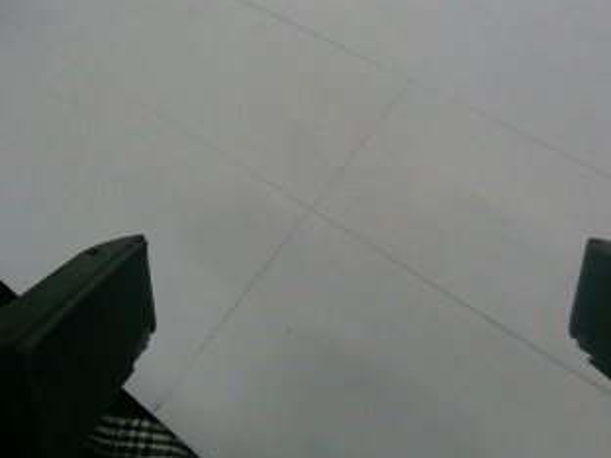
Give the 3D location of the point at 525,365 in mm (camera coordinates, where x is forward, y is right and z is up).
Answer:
(168, 89, -55)

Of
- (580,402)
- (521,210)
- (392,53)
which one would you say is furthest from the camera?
(392,53)

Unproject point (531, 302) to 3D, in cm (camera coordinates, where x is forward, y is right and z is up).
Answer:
(17.7, 9.6, -3.1)

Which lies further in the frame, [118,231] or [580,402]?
[118,231]

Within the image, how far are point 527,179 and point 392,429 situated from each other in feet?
0.426

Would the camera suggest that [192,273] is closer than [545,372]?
No

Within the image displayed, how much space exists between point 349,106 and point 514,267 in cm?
11.4

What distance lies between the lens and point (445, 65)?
0.753 ft

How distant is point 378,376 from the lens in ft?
0.560

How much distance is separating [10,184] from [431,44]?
237 millimetres

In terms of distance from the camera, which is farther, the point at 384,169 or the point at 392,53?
the point at 392,53

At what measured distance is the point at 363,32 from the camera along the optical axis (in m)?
0.244

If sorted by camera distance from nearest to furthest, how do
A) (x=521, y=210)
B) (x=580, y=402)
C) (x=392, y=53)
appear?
1. (x=580, y=402)
2. (x=521, y=210)
3. (x=392, y=53)

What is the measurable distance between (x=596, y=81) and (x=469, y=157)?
86 mm

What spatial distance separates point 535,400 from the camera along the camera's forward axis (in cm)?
16.2

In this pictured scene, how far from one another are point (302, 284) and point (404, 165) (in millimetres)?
77

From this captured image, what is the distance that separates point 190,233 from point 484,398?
0.145m

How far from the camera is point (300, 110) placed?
22.6 centimetres

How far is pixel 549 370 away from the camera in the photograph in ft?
0.544

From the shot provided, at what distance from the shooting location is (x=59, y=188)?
0.218 meters

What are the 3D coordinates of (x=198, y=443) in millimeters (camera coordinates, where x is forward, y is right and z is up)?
(167, -42, -84)

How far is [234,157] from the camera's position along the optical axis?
0.713 feet

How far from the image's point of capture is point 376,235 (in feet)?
0.638
